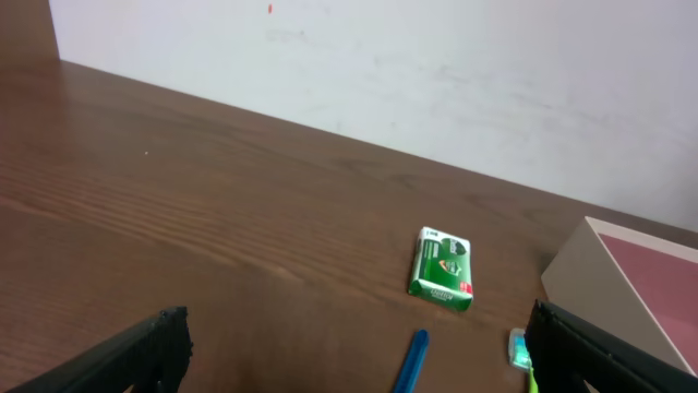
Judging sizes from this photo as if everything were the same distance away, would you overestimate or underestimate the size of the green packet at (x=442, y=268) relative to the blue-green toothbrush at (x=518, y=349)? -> underestimate
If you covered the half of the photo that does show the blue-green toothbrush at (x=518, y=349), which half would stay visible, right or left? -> left
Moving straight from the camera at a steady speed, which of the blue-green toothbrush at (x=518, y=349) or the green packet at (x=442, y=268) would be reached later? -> the green packet
